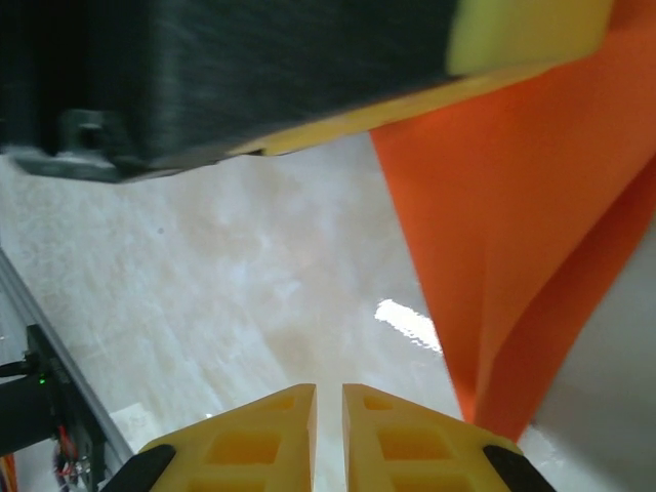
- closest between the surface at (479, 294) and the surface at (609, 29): the surface at (609, 29)
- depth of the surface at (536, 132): 84mm
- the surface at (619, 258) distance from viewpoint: 78mm
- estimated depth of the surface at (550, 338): 88mm
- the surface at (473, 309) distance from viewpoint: 100mm
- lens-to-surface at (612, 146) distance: 76mm
